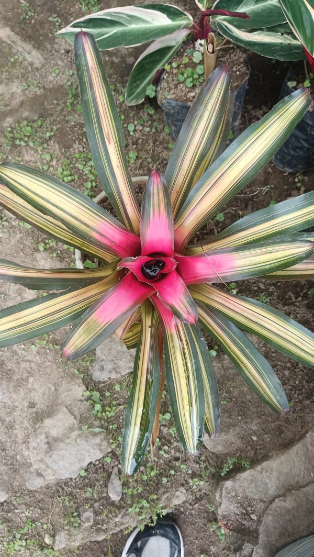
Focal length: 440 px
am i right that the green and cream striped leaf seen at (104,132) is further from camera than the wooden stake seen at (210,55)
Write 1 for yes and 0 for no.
0
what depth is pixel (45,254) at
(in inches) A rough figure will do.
39 inches
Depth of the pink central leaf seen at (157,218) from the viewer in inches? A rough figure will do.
19 inches
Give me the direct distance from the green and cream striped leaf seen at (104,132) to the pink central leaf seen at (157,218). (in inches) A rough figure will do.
6 inches
